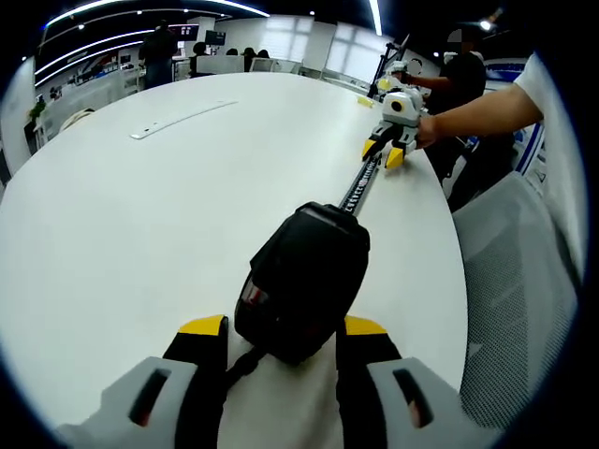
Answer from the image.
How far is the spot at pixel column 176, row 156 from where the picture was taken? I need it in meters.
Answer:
0.229 metres
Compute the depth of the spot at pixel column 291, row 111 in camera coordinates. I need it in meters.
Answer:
0.449 metres
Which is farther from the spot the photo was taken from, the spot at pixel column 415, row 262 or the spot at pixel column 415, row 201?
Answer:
the spot at pixel column 415, row 201
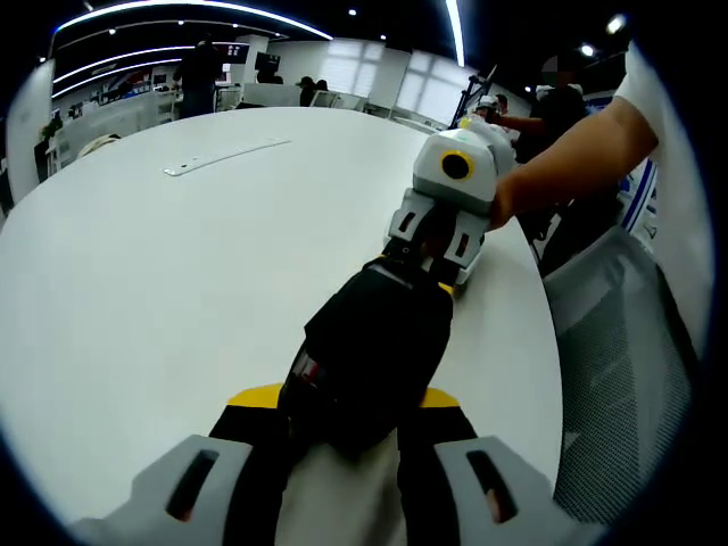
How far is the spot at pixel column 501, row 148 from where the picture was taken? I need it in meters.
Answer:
0.158 metres
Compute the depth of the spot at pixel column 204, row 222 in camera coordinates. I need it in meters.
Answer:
0.206 metres
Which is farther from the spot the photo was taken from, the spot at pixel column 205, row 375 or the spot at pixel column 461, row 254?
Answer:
the spot at pixel column 461, row 254
